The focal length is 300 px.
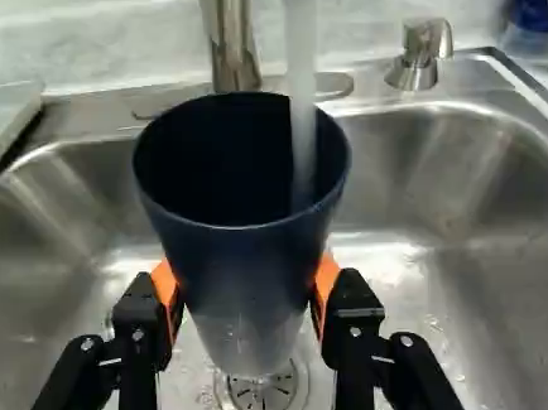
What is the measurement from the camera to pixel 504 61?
0.330 meters

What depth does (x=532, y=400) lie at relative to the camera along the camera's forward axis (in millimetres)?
278

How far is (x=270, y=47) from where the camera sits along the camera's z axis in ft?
1.140

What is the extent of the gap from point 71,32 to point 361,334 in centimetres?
43.5

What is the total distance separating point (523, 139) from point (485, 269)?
128 millimetres

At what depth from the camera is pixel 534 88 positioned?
29.6 cm

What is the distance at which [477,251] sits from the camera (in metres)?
0.319

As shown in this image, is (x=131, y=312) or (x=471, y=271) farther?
(x=471, y=271)

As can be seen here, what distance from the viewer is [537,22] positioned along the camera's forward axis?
0.314 meters

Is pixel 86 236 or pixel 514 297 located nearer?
pixel 514 297

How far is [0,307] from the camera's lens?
255 mm

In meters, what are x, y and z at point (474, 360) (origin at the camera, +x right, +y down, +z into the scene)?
(0.204, 0.160, 0.323)

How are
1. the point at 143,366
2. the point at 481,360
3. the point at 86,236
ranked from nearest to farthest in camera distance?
the point at 143,366 < the point at 481,360 < the point at 86,236

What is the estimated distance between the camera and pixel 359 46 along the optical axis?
0.369 metres

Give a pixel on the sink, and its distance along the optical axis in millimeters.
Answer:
(485,268), 312 millimeters

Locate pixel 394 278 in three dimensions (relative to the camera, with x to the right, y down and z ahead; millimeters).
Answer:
(146, 90, 381)

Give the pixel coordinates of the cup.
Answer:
(245, 288)

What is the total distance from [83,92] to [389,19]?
1.245ft

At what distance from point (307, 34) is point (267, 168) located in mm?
68
